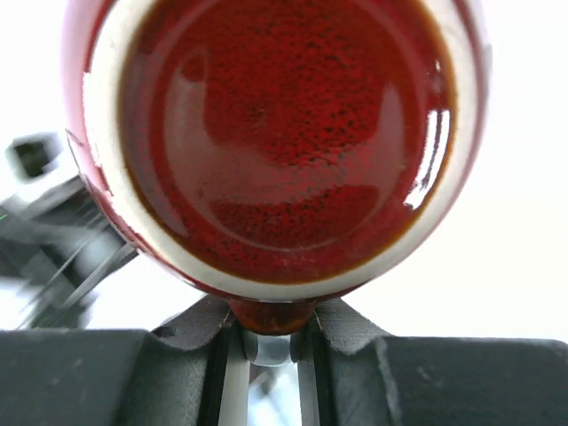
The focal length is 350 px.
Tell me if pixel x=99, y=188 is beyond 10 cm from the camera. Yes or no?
no
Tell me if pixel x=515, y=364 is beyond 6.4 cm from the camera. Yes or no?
no
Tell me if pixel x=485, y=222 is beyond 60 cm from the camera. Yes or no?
no
